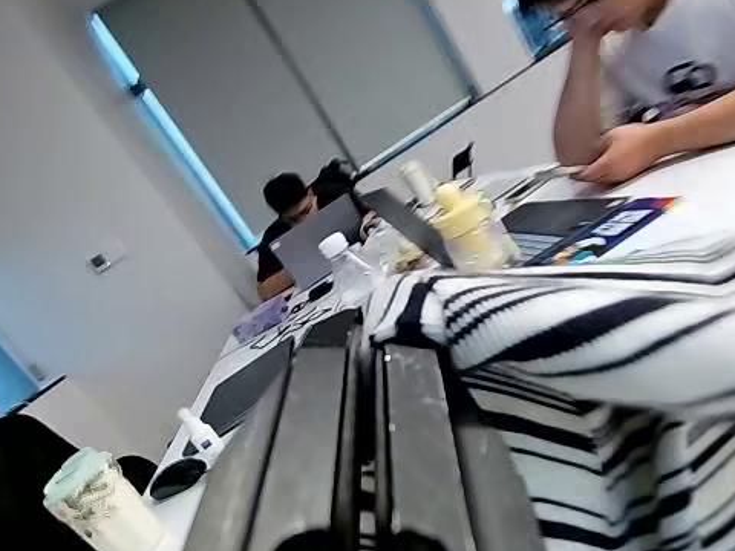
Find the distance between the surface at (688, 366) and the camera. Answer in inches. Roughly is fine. 3 in.
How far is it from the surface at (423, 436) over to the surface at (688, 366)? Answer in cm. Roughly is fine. 5 cm.
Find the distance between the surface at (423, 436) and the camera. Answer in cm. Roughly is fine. 6 cm.
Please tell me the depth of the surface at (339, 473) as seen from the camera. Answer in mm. 60 mm.
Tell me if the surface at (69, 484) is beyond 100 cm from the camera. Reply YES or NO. NO.
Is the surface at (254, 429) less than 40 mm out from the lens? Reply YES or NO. NO.
